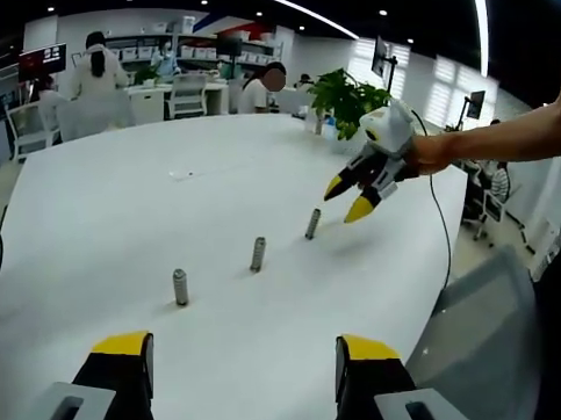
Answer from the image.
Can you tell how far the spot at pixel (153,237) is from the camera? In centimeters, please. 36.4 cm
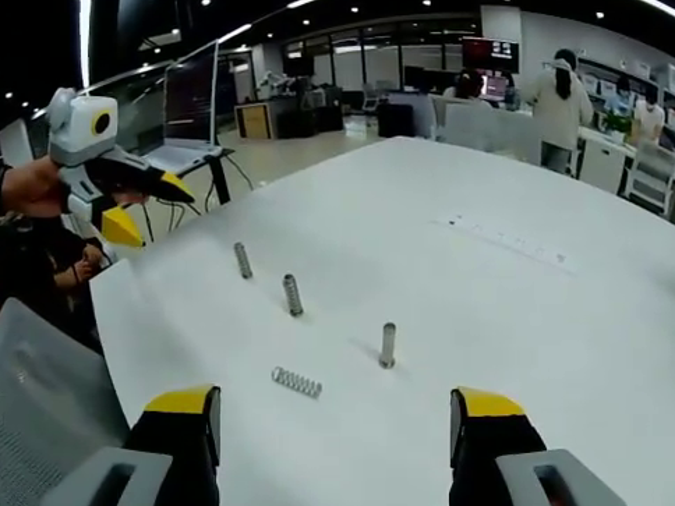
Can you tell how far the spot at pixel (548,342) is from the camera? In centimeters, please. 27.8 cm
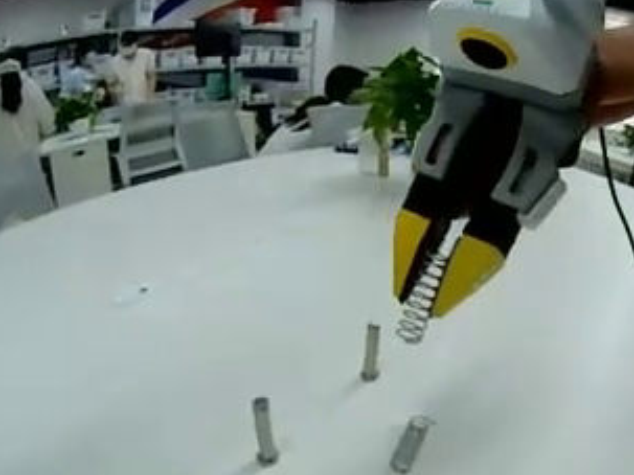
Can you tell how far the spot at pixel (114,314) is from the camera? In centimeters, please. 49.8 cm
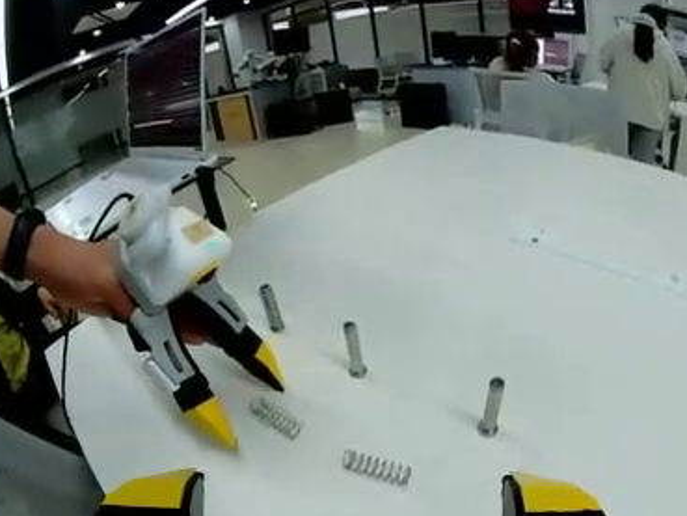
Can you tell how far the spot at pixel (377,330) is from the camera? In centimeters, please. 40.7 cm
